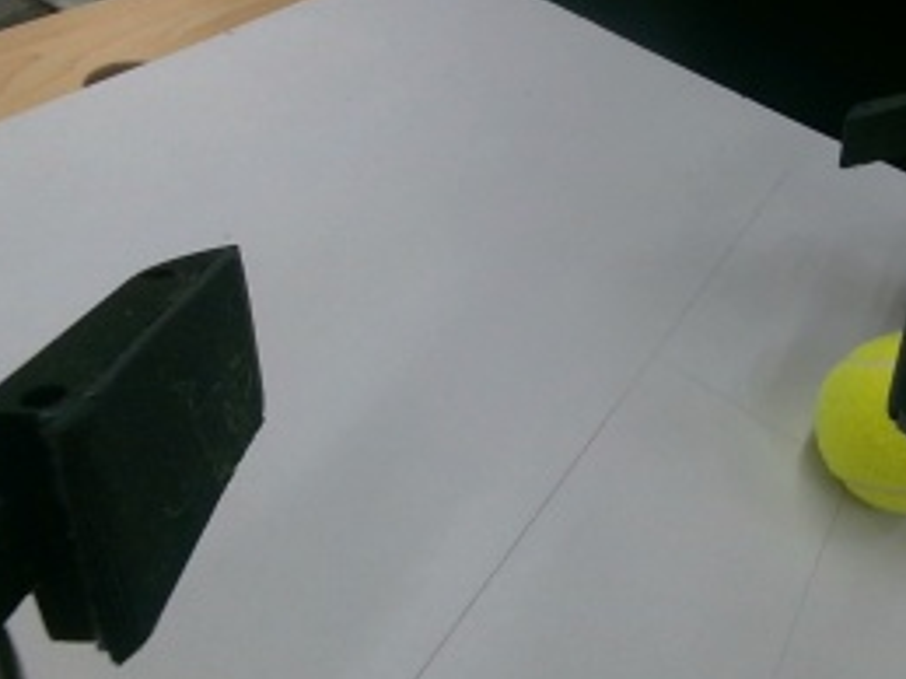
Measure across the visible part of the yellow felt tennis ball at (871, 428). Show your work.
Real span ≈ 5.8 cm
Opposite edges: (847, 355), (899, 511)
Span in the image = √((899 - 847)² + (511 - 355)²) = 164 px
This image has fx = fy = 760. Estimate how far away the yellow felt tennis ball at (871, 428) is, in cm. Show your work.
Distance = focal length × real span / span in the image = 760 × 5.8 / 164 = 26.9 cm
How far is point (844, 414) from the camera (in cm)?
27.0
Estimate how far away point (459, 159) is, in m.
0.394
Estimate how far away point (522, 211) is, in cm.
37.5
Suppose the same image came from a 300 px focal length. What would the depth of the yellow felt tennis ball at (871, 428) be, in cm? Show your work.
Distance = focal length × real span / span in the image = 300 × 5.8 / 164 = 10.6 cm
